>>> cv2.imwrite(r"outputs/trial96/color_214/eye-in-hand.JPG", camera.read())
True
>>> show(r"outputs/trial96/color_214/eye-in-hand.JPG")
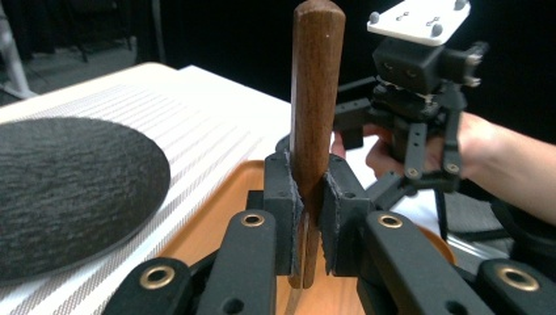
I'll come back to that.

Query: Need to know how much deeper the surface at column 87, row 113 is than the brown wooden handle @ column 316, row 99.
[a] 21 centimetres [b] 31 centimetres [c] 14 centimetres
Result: b
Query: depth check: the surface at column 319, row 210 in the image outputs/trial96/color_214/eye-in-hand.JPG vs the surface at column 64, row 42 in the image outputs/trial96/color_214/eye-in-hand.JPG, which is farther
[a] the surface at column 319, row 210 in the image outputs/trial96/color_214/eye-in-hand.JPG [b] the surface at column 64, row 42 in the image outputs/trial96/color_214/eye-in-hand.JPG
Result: b
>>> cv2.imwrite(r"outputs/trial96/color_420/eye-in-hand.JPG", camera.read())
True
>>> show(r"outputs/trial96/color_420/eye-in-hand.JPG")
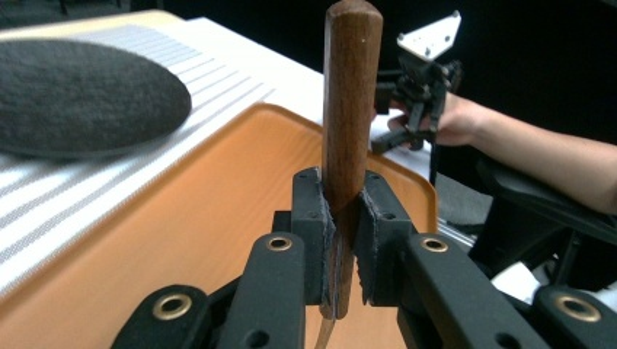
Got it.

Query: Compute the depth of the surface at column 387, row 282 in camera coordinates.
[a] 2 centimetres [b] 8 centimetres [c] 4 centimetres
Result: b
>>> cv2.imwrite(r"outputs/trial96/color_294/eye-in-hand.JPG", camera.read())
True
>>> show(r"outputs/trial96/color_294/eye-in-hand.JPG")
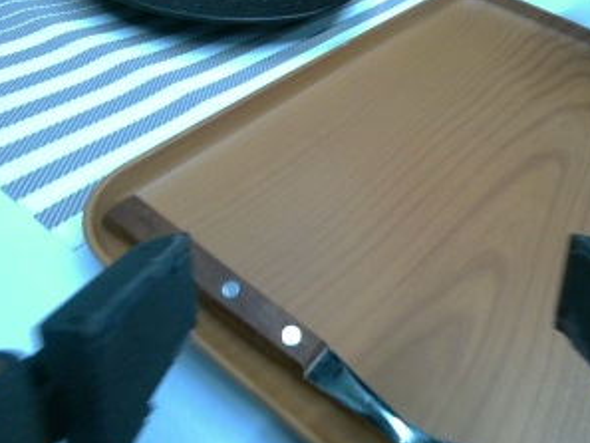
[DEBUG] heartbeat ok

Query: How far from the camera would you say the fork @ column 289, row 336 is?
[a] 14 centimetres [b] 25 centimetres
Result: a
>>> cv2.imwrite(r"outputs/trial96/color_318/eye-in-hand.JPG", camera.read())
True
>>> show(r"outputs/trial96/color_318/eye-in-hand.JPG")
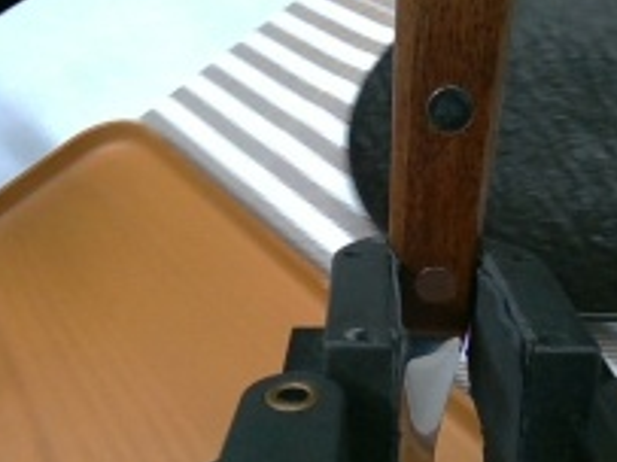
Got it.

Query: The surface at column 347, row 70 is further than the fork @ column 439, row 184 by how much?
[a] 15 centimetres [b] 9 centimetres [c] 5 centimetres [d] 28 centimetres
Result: d
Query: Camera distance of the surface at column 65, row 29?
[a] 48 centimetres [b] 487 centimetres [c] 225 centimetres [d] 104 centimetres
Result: a
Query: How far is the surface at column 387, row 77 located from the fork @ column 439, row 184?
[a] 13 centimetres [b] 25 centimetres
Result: b
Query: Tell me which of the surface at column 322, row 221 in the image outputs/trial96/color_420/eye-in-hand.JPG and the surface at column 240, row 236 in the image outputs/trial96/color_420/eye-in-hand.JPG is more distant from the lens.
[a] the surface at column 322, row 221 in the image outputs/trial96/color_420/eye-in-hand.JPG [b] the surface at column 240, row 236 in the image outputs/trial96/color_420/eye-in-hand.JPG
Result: b
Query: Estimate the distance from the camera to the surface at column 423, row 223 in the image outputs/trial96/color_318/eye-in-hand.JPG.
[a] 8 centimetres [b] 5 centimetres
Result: a
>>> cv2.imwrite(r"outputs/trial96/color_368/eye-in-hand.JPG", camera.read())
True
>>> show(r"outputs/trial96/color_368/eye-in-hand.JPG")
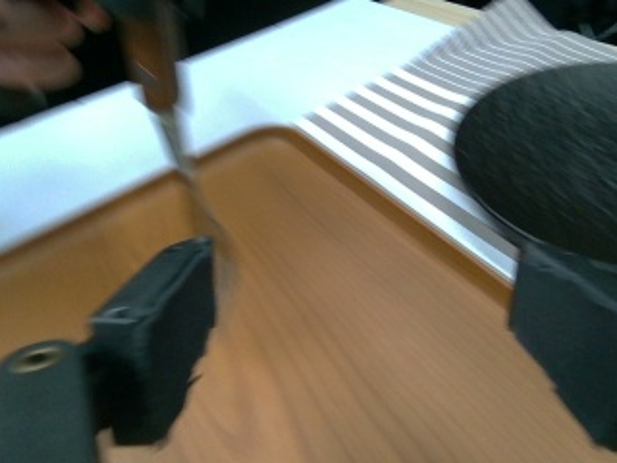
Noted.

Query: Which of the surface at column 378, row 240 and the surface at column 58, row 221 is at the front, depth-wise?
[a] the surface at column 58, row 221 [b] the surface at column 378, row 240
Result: b
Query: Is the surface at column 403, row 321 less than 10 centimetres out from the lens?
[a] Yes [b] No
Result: b
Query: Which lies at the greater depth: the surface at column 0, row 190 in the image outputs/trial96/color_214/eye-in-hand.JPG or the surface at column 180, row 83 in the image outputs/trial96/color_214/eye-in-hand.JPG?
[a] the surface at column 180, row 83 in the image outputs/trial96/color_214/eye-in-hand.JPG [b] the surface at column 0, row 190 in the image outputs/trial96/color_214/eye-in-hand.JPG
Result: a
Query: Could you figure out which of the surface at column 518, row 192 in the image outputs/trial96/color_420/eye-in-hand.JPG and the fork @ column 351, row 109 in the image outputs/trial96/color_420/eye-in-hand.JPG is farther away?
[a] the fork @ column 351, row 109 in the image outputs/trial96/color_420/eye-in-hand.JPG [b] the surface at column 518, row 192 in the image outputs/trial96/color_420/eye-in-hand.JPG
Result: b
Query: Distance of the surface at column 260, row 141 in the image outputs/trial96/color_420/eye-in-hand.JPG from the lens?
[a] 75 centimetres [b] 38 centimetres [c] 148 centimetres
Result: b
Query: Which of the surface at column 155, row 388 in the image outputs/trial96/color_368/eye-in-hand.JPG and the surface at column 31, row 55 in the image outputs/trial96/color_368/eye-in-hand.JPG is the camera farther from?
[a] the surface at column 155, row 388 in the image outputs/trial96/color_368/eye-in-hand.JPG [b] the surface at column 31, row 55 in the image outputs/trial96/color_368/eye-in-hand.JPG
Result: b
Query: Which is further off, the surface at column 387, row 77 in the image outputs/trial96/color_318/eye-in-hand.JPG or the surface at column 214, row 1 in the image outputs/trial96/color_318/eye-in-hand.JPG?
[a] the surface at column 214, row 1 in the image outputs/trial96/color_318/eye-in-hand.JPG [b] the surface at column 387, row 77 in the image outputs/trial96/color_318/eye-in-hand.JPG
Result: a
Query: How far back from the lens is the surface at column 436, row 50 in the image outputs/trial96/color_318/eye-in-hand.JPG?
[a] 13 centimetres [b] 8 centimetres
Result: b
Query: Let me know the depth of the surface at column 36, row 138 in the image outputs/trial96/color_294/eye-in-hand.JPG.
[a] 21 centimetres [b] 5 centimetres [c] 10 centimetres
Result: a
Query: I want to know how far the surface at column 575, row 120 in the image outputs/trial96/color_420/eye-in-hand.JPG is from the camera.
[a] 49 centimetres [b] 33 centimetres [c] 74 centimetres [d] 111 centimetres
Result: c
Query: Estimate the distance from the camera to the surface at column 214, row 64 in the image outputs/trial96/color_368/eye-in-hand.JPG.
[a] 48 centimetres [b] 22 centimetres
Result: a
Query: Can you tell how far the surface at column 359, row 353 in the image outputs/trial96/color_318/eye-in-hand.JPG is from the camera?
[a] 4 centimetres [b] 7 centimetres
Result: b
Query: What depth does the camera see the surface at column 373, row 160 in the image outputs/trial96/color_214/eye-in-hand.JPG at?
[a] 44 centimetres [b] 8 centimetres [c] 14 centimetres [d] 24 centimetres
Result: d
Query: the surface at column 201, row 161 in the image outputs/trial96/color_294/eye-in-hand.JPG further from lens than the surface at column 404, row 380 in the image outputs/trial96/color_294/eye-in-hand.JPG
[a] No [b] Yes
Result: b
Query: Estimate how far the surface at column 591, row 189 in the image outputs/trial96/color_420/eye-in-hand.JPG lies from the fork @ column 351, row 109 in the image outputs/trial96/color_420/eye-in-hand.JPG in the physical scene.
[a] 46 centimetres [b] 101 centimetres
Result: a
